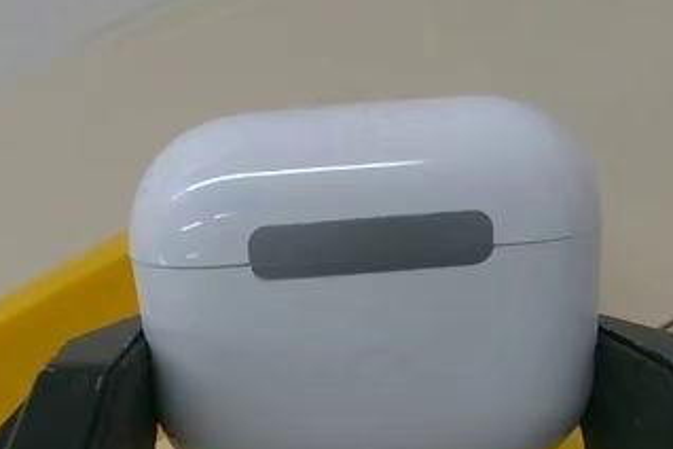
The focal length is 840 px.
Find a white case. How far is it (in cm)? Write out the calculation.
Location: (369, 274)
Opposite edges: (142, 313), (595, 275)
Apparent size = √((595 − 142)² + (313 − 275)²) = 455 px
Real size ≈ 4.7 cm
Distance from the camera = focal length × real size ÷ apparent size = 840 × 4.7 ÷ 455 = 8.7 cm
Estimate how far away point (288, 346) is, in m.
0.087
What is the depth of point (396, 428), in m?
0.088
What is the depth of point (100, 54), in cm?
51.2
